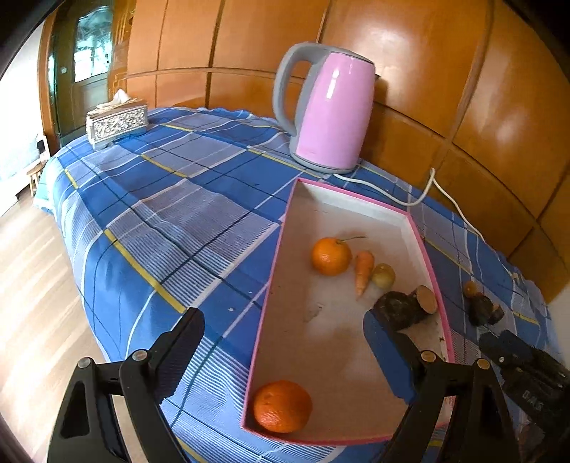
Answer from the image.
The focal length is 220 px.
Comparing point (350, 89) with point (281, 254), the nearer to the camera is point (281, 254).
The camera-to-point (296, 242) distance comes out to 24 cm.
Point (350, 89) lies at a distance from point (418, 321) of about 35 cm.
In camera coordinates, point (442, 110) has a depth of 33 cm.
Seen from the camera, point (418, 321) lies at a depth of 19 cm.
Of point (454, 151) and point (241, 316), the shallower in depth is point (241, 316).
